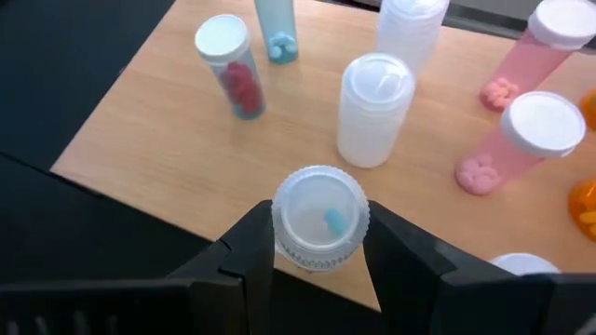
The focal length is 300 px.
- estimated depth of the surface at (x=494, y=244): 0.158 m.
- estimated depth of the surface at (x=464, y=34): 0.212 m.
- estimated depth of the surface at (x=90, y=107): 0.281 m.
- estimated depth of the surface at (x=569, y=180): 0.163 m.
